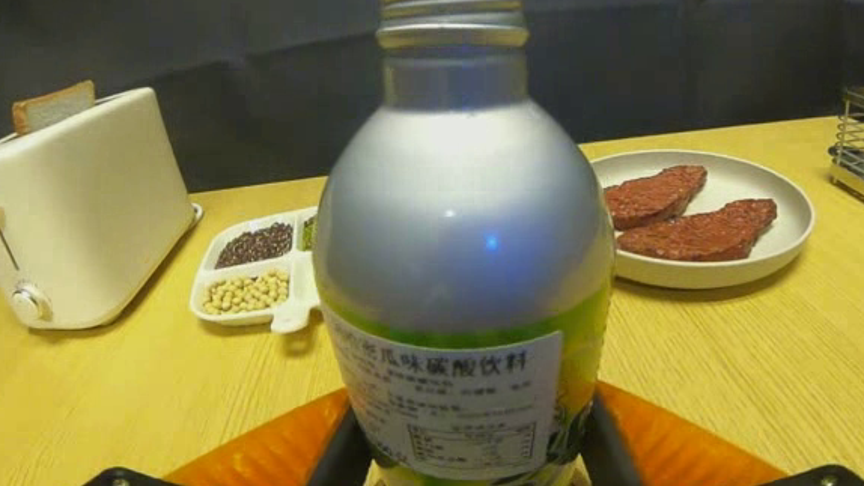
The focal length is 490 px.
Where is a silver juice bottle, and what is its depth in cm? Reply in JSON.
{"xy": [465, 236], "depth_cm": 7.7}
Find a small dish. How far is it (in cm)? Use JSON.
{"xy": [739, 181], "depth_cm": 37.9}
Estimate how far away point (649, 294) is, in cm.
27.8
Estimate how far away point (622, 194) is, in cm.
36.3
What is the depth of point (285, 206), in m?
0.461
